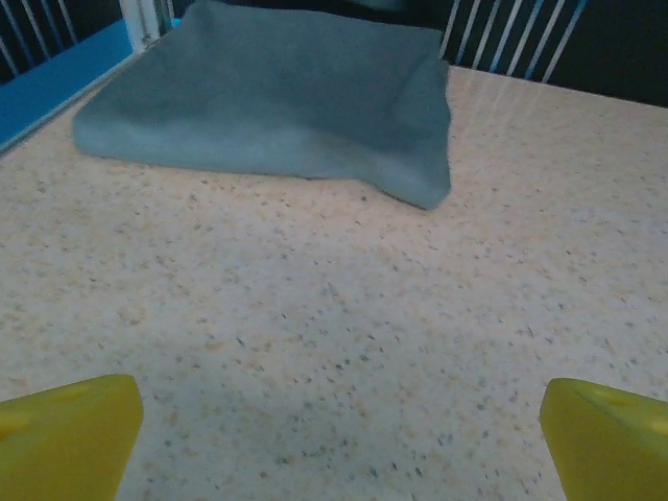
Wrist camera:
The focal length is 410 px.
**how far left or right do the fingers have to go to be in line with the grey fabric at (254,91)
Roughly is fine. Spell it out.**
left six centimetres

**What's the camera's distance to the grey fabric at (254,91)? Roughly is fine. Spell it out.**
twenty-six centimetres

